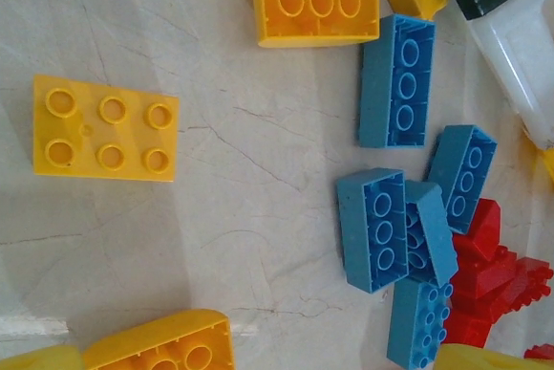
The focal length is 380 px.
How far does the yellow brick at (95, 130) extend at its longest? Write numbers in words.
Forty-six millimetres
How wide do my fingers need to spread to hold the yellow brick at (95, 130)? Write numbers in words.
Thirty-one millimetres
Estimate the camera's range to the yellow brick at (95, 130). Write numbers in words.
One hundred twenty-seven millimetres
